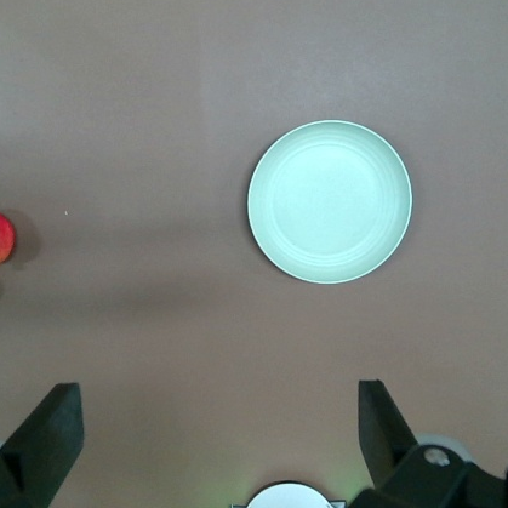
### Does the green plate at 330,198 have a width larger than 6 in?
yes

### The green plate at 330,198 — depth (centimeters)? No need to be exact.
Looks like 66 cm.

